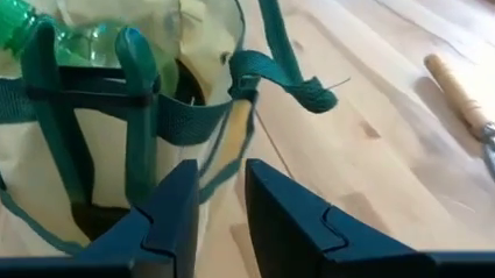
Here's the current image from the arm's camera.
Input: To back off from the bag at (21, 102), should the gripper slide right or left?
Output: right
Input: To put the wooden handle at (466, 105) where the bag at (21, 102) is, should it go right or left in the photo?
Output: left
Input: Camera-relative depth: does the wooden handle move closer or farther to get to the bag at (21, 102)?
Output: closer
